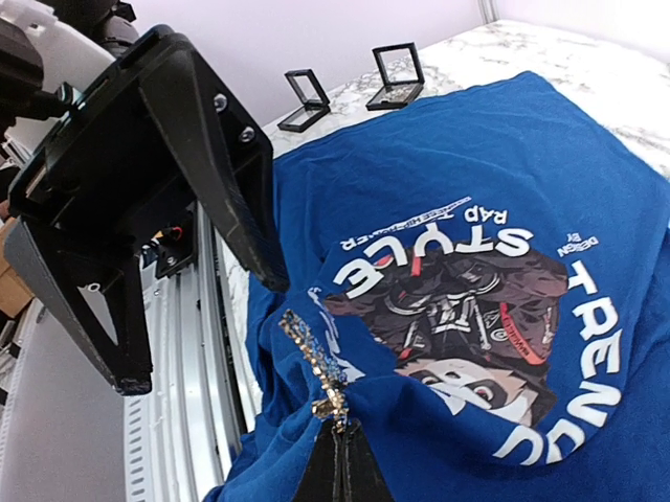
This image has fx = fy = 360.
Between the spot at pixel column 605, row 312 and the T-shirt at column 503, row 156, the one closer to the camera is the spot at pixel column 605, row 312.
The estimated depth of the spot at pixel column 493, row 56 from the camera is 49.9 cm.
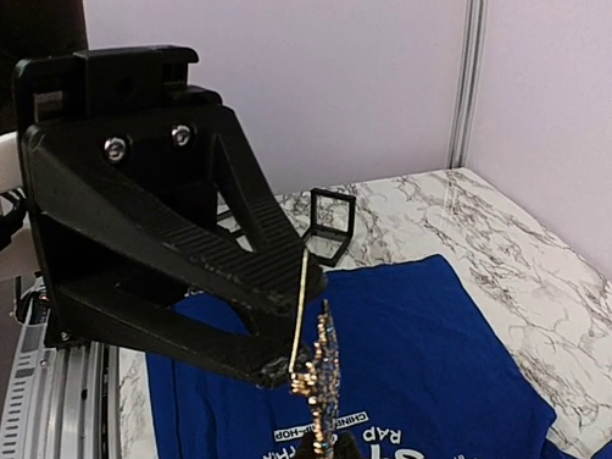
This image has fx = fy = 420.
Between the spot at pixel column 27, row 103 and the spot at pixel column 189, row 5, the one closer to the camera is the spot at pixel column 27, row 103.
The estimated depth of the spot at pixel column 393, row 82 from the camera is 75.9 cm.
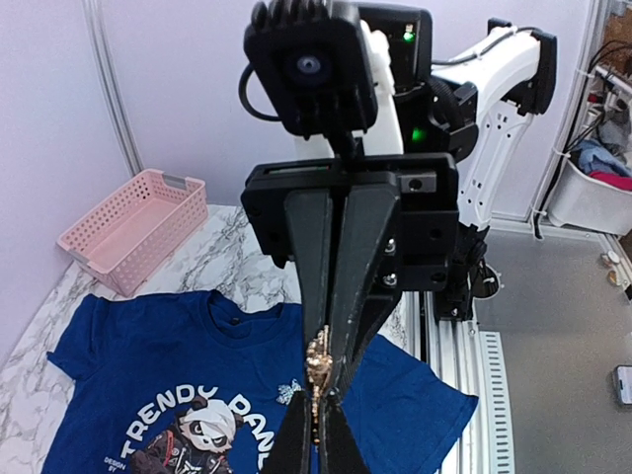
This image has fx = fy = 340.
Between the blue T-shirt at column 129, row 396 and the marble table at column 238, row 257, the one closer to the camera is the blue T-shirt.
The estimated depth of the small golden brooch at column 318, row 368 from the camera is 8.8 cm.
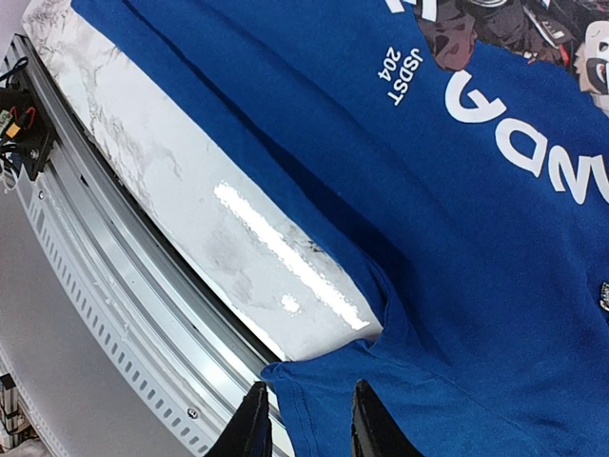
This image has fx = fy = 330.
Between the metal rail at column 95, row 286 and the spot at pixel column 580, row 248, the one closer to the camera is the spot at pixel column 580, row 248.
The estimated depth of the spot at pixel column 305, row 164 from the camera is 16.2 cm.
